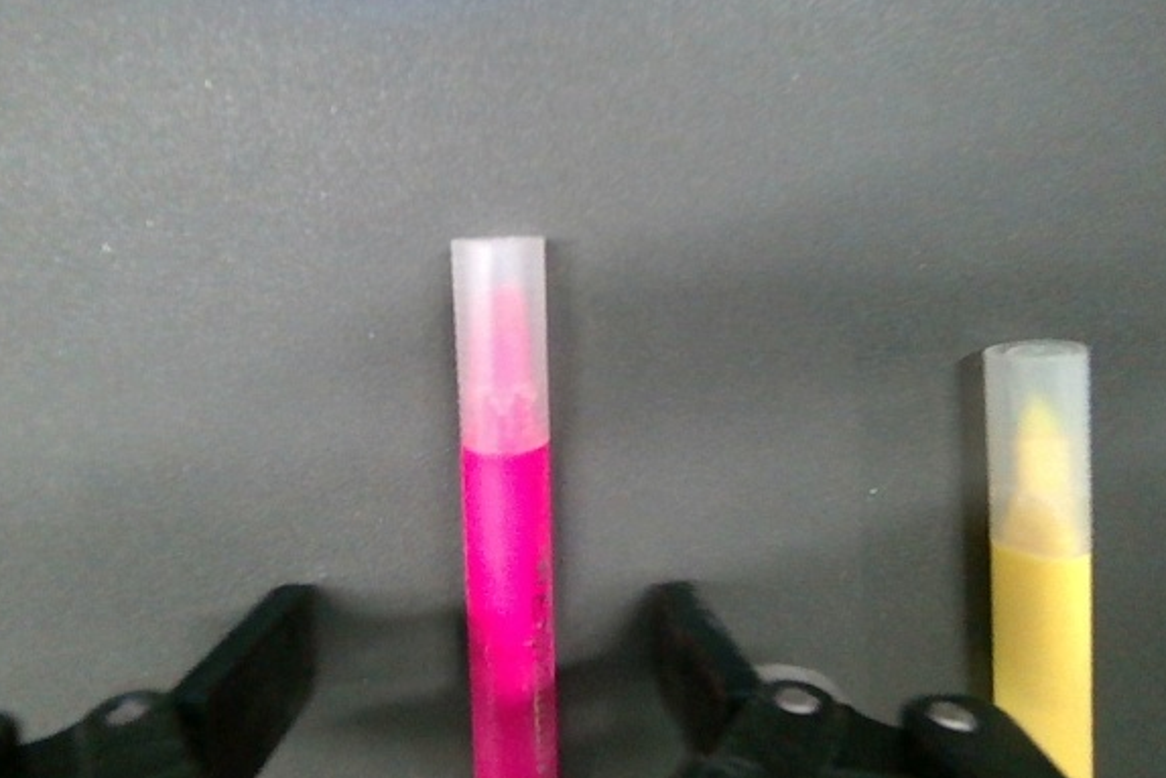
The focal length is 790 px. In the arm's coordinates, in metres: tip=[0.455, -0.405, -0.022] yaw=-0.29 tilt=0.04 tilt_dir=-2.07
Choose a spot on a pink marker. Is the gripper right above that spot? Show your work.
Pink marker: pixel (504, 541)
Spot straight below the gripper: (487, 643)
Offset right in the picture: about 0.006 m
Offset up in the picture: about 0.033 m
Picture right, in the arm's axes = (cos(yaw), sin(yaw)) = (cos(-0.29), sin(-0.29)) = (0.958, -0.286)
Picture up, in the arm's axes = (-sin(yaw), cos(yaw)) = (0.286, 0.958)
Move = offset right * picture right + offset up * picture up = 0.006 * (0.958, -0.286) + 0.033 * (0.286, 0.958) = (0.015, 0.030) m
Goal = tip + move = (0.455, -0.405) + (0.015, 0.030) = (0.470, -0.375) m
Length of the move = sqrt(0.015^2 + 0.030^2) = 0.034 m
Lined up (within 0.02 m)? 0.034 >= 0.02, so no
